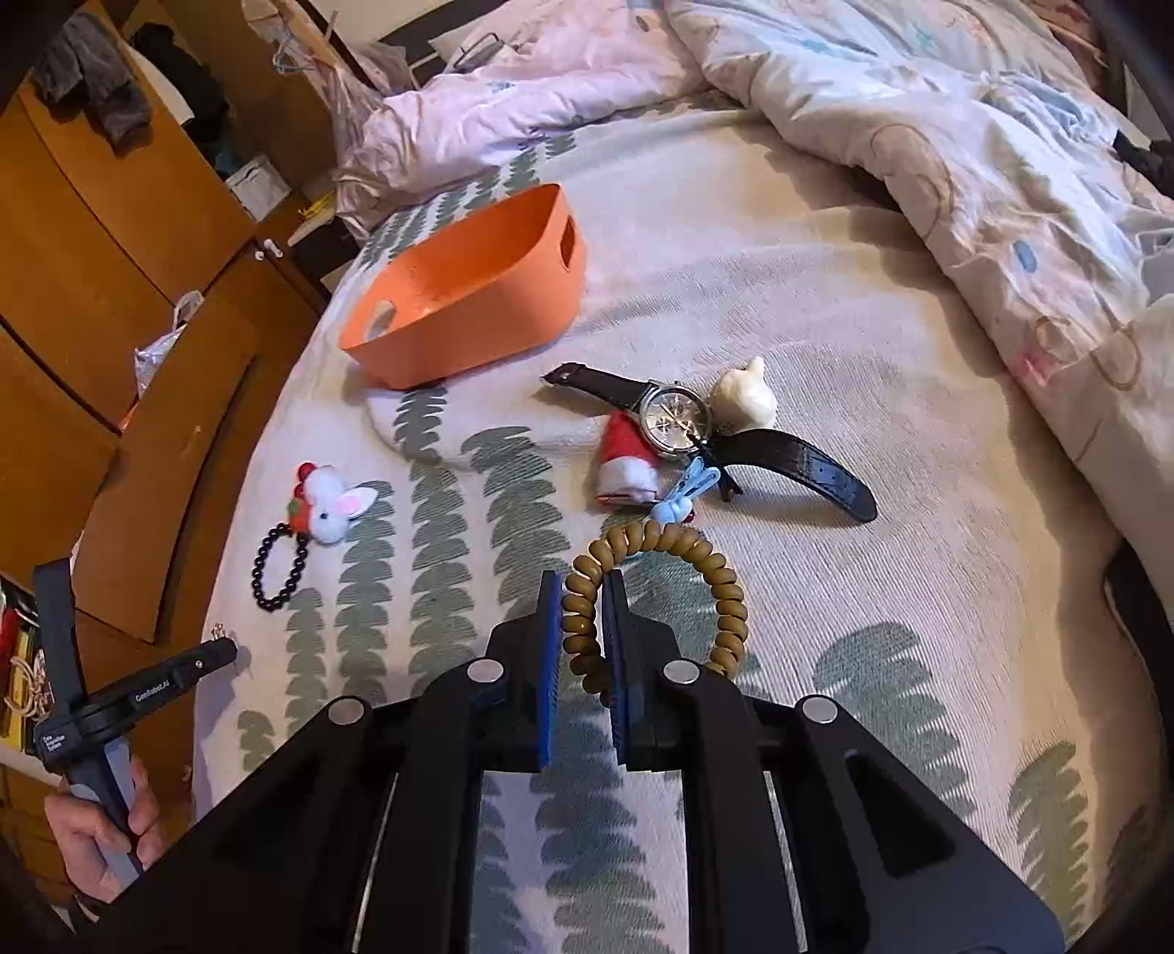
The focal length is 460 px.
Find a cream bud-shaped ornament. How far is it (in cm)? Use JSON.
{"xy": [745, 397], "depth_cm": 19.1}
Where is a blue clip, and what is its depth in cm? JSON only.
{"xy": [687, 494], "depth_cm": 19.5}
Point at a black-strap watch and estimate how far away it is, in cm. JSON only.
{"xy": [679, 423], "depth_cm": 21.2}
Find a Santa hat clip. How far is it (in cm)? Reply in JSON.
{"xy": [624, 459], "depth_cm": 20.3}
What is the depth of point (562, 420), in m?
0.250
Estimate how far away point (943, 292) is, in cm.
20.0
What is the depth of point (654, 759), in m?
0.062
